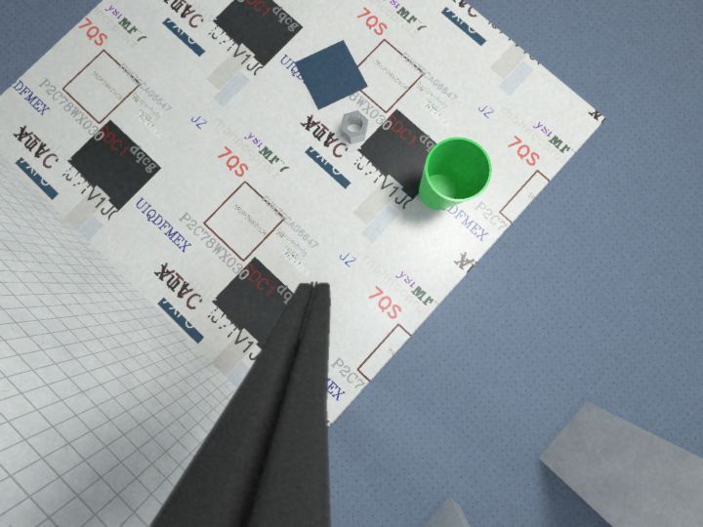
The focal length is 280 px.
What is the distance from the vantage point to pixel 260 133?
1.428 feet

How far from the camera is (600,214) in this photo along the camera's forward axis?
1.100 metres

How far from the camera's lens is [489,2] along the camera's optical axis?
1.172 meters

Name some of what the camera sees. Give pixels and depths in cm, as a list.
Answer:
- tile [331,74]: 44.0 cm
- cup [454,173]: 40.8 cm
- nut [353,120]: 42.7 cm

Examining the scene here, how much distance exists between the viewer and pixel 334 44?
44.4 cm

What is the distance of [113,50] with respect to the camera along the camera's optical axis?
447mm

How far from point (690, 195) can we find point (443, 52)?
137.7 centimetres

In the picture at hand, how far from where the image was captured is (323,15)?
45.0 centimetres

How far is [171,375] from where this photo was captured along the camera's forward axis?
33.0cm

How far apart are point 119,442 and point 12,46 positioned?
188.0 centimetres

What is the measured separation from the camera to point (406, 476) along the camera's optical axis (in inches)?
40.41

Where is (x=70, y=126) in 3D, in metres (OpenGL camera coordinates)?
(-0.444, 0.217, -0.437)

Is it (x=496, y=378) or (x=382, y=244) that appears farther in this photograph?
(x=496, y=378)

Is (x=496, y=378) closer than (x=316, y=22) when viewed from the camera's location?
No

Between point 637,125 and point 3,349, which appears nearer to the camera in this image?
point 3,349

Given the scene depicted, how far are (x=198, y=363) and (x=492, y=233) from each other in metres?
0.467

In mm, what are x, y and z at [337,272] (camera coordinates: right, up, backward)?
(-21, -14, -418)

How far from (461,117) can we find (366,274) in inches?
11.41
